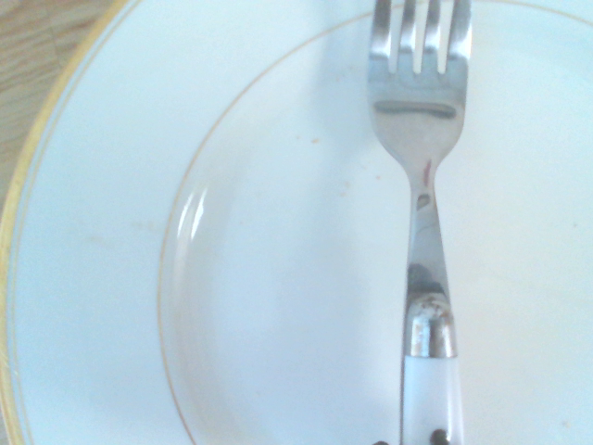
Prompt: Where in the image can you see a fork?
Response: <422, 186>

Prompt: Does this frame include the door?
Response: Nope.

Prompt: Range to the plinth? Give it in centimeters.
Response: Not in the image.

